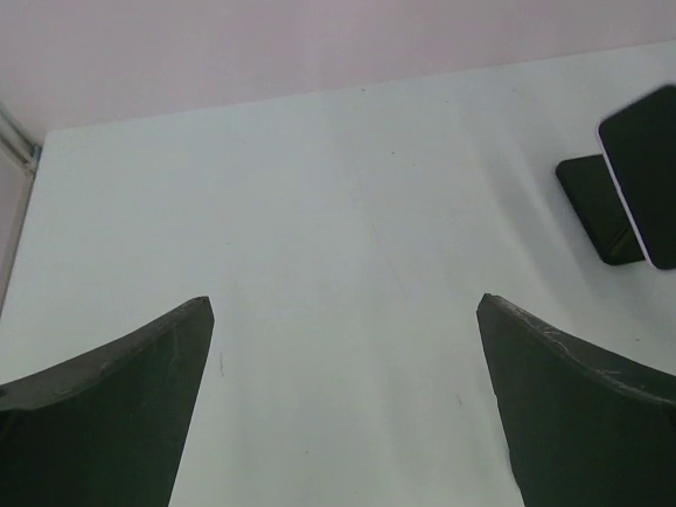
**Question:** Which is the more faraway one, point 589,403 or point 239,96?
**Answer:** Point 239,96

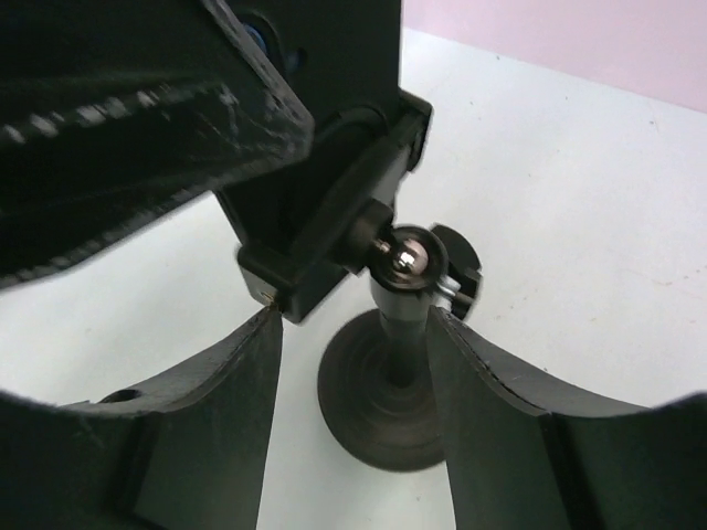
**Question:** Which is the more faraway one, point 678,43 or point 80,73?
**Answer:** Point 678,43

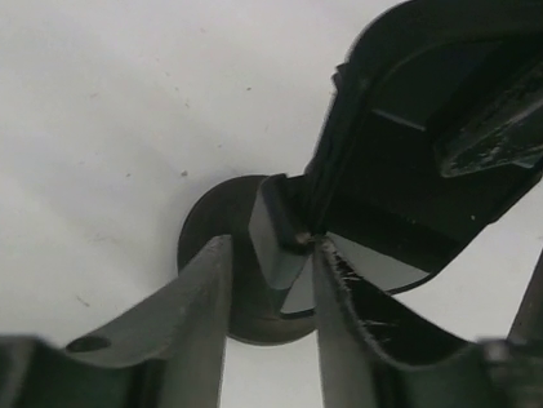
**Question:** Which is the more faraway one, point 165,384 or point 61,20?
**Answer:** Point 61,20

